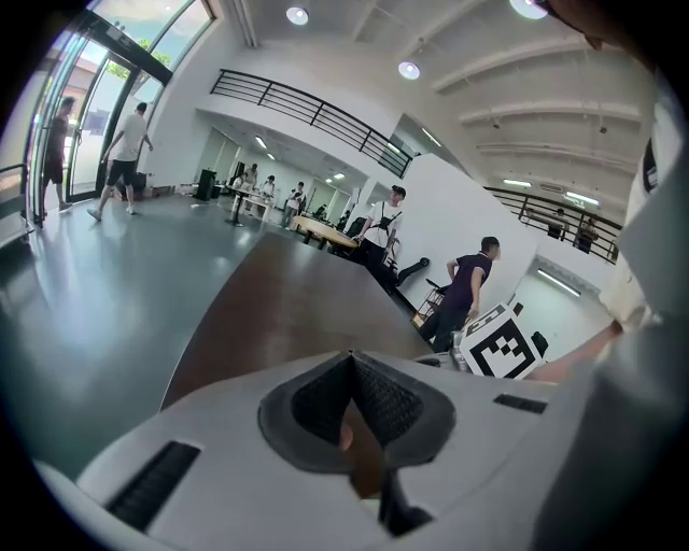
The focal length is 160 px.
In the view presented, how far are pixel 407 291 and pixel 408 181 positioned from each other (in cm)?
277.2

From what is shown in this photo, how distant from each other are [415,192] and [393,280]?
217.3 cm

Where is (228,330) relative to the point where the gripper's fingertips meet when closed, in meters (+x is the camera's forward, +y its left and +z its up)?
(0.173, 0.246, -0.068)

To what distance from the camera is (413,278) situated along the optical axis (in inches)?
110.26

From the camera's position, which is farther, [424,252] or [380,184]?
[380,184]

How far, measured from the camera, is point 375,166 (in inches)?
142.79

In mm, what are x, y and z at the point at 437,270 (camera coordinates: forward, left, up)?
(2422, -1501, 22)

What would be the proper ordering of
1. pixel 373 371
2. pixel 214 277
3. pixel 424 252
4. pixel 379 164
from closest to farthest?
pixel 373 371
pixel 214 277
pixel 424 252
pixel 379 164

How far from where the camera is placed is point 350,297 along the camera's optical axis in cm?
67.1

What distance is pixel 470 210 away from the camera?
6.828 ft

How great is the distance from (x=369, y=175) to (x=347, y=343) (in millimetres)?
4255

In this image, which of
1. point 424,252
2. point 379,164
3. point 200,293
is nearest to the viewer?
point 200,293

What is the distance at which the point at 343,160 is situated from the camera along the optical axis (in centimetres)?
343.8

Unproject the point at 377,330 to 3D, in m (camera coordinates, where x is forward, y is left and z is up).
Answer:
(0.532, -0.112, -0.202)

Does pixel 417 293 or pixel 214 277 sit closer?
pixel 214 277

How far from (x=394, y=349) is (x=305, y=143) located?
429.3 centimetres

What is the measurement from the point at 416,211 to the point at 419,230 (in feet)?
1.678

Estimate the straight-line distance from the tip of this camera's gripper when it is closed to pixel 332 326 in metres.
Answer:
0.364

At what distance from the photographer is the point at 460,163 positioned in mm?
4180

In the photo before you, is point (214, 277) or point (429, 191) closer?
point (214, 277)

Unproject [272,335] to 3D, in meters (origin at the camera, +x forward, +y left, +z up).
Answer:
(0.334, 0.160, -0.142)

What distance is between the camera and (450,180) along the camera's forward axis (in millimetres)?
2513

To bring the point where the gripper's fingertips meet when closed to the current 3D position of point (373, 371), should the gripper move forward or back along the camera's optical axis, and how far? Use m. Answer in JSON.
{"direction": "back", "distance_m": 0.031}

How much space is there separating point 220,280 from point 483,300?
298.8 cm

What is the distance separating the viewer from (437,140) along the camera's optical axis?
3820 millimetres

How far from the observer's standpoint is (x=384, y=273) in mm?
2722

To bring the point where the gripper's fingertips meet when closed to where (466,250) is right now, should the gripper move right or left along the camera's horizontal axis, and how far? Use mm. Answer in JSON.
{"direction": "right", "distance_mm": 1784}
